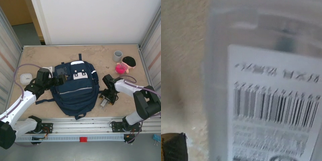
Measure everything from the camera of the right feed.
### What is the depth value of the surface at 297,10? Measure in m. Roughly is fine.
0.06m

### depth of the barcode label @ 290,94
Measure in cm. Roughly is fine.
7cm

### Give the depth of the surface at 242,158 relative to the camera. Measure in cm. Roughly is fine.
8cm

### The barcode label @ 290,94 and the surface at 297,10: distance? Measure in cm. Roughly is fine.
2cm

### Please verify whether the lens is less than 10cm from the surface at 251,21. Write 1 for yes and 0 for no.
1

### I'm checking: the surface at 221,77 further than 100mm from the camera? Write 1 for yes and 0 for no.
0

